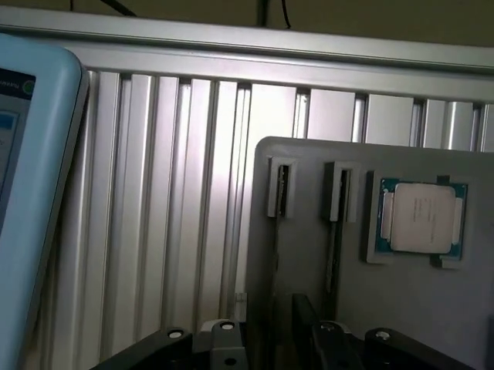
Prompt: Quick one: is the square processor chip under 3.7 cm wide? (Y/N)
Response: N

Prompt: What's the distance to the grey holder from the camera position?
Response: Close to 19.4 cm.

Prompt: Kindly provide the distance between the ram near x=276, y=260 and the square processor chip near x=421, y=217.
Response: Around 9.2 cm, point to point.

